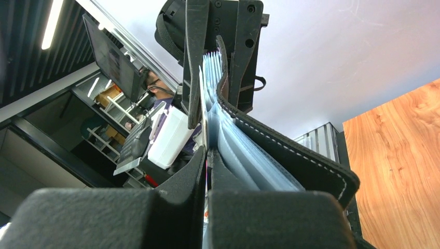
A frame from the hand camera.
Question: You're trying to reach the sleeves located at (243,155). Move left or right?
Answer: From what I can see, right.

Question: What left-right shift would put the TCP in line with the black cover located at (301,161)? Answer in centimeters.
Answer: It comes to 3.8cm right.

